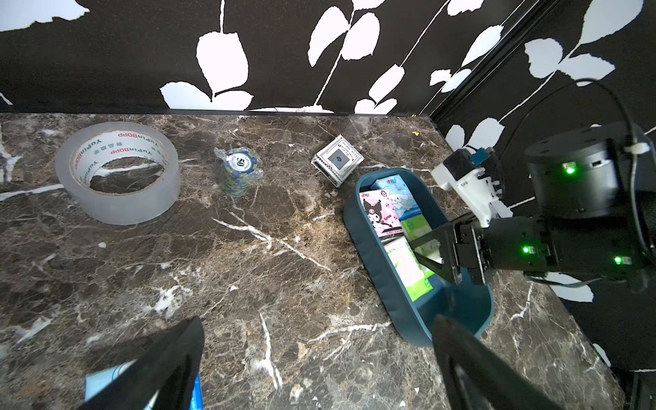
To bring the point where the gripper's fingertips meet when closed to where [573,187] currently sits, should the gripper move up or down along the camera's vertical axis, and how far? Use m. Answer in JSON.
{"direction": "up", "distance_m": 0.060}

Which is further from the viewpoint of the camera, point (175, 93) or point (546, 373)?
point (546, 373)

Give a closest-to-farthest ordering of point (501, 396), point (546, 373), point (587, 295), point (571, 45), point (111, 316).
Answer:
point (501, 396) < point (111, 316) < point (546, 373) < point (571, 45) < point (587, 295)

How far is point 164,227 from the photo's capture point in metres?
0.264

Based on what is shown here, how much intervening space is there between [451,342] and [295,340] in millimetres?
220

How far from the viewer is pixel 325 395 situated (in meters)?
0.251

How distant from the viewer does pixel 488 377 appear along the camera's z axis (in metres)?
0.068

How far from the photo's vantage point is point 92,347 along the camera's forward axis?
197 millimetres

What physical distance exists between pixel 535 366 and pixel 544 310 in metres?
0.144

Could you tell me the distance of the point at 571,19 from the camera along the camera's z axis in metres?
0.495

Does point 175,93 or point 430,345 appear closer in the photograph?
point 430,345

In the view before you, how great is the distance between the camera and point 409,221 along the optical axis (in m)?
0.354

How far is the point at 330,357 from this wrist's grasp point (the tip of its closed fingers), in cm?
21.6

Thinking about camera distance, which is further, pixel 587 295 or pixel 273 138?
pixel 587 295

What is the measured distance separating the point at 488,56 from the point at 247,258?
2.488ft

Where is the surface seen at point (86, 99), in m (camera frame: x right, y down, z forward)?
(-0.317, -0.125, 0.309)

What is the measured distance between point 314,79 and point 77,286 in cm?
43.1

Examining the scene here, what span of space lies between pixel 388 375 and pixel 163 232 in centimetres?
31.7

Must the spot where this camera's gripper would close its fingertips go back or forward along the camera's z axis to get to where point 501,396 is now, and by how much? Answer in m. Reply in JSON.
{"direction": "back", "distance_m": 0.031}

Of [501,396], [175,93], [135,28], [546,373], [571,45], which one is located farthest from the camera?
[571,45]

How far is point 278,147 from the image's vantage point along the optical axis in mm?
397

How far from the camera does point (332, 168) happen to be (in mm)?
396

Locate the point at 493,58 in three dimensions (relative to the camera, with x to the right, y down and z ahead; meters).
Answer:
(0.454, -0.347, 0.606)

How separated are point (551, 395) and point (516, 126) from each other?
550mm

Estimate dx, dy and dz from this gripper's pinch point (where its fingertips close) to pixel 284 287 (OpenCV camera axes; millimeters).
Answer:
(-48, 53, 193)

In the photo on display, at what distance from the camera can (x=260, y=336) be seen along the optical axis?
9.93 inches

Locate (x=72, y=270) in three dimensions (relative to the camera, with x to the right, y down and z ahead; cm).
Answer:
(-23.5, 6.3, 21.5)
